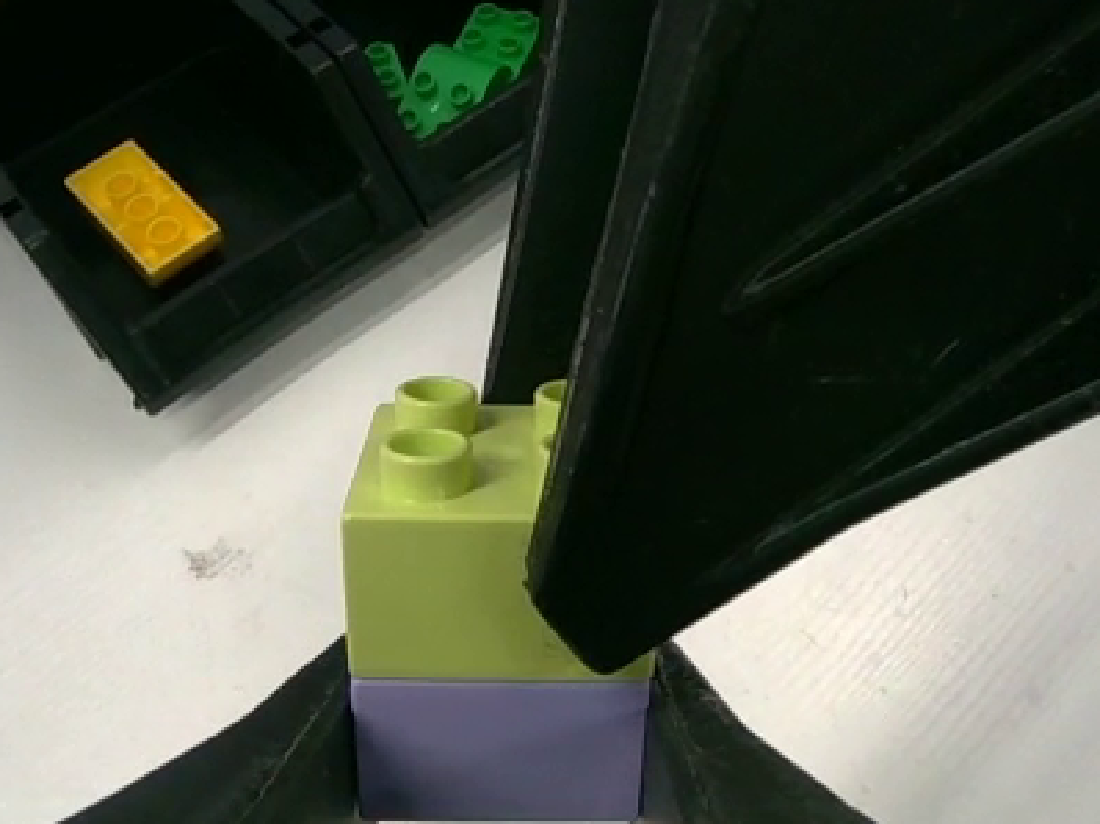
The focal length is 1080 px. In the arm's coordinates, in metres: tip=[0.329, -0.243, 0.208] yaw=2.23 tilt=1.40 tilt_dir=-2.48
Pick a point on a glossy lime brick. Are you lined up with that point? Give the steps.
Glossy lime brick: pixel (449, 479)
Spot straight below the gripper: (499, 662)
Gap right in the image ≈ -0.002 m
Gap up in the image ≈ 0.001 m
Image right, in the arm's axes = (cos(yaw), sin(yaw)) = (cos(2.23), sin(2.23)) = (-0.612, 0.790)
Image up, in the arm's axes = (-sin(yaw), cos(yaw)) = (-0.790, -0.612)
Move = gap right · image right + gap up · image up = -0.002 · (-0.612, 0.790) + 0.001 · (-0.790, -0.612) = (0.000, -0.002) m
New position = tip + move = (0.329, -0.243) + (0.000, -0.002) = (0.329, -0.245) m
Length of the move = √(0.000² + (-0.002)²) = 0.002 m
Lined up (within 0.02 m)? 0.002 < 0.02, so yes
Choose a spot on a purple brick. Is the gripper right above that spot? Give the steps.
Purple brick: pixel (454, 750)
Spot straight below the gripper: (499, 662)
Gap right in the image ≈ -0.003 m
Gap up in the image ≈ -0.019 m
Image right, in the arm's axes = (cos(yaw), sin(yaw)) = (cos(2.23), sin(2.23)) = (-0.612, 0.790)
Image up, in the arm's axes = (-sin(yaw), cos(yaw)) = (-0.790, -0.612)
Move = gap right · image right + gap up · image up = -0.003 · (-0.612, 0.790) + (-0.019) · (-0.790, -0.612) = (0.017, 0.009) m
New position = tip + move = (0.329, -0.243) + (0.017, 0.009) = (0.346, -0.234) m
Length of the move = √(0.017² + 0.009²) = 0.019 m
Lined up (within 0.02 m)? 0.019 < 0.02, so yes
